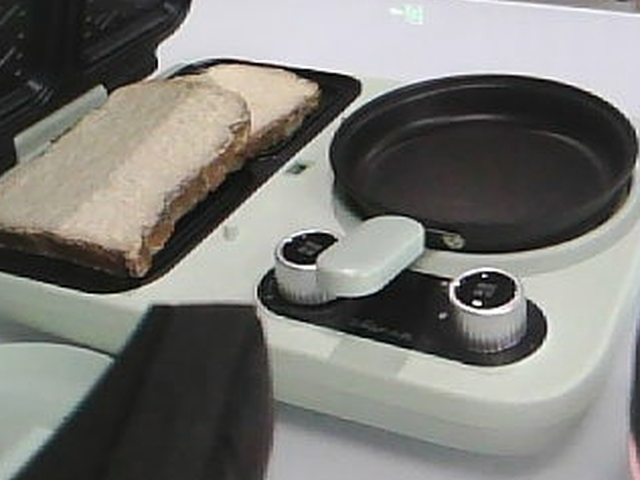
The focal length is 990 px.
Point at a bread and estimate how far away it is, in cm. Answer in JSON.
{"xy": [102, 197], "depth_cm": 49.2}
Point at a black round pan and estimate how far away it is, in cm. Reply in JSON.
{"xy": [507, 163], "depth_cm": 55.2}
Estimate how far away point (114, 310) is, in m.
0.453
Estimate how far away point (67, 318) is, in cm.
47.0
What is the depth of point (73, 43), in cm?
52.5
